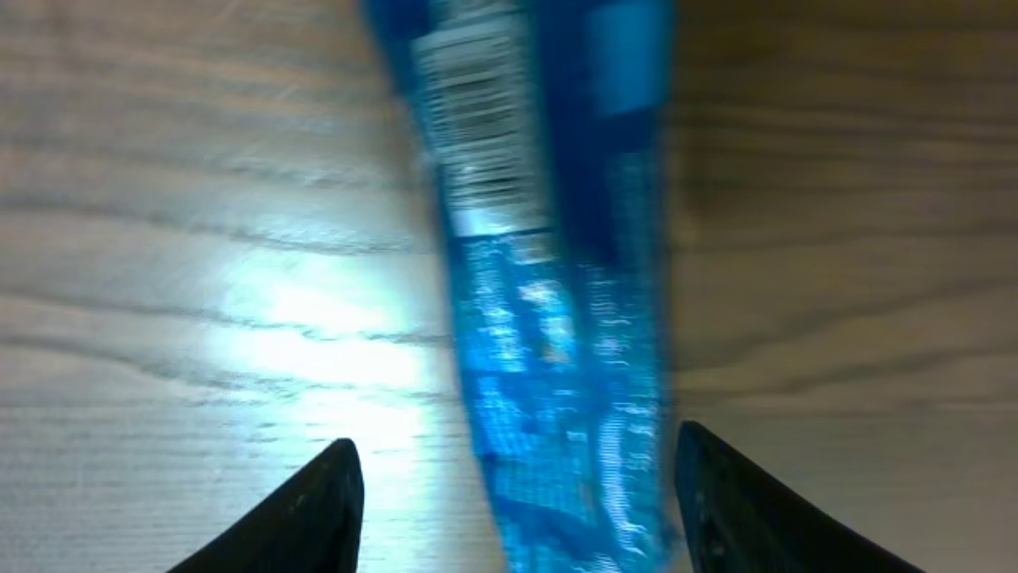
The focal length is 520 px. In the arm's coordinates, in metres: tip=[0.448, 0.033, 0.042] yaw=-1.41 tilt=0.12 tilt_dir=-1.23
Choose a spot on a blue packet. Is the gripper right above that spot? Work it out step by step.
Blue packet: pixel (535, 296)
Where the gripper would land: (484, 346)
Error right in the picture ≈ 0.013 m
Error up in the picture ≈ 0.015 m
Picture right, in the arm's axes = (cos(yaw), sin(yaw)) = (cos(-1.41), sin(-1.41)) = (0.160, -0.987)
Picture up, in the arm's axes = (-sin(yaw), cos(yaw)) = (0.987, 0.160)
Move = error right * picture right + error up * picture up = 0.013 * (0.160, -0.987) + 0.015 * (0.987, 0.160) = (0.017, -0.010) m
Target = tip + move = (0.448, 0.033) + (0.017, -0.010) = (0.465, 0.023) m
Distance to move = sqrt(0.017^2 + (-0.010)^2) = 0.01972 m
Lined up (within 0.02 m)? 0.01972 < 0.02, so yes
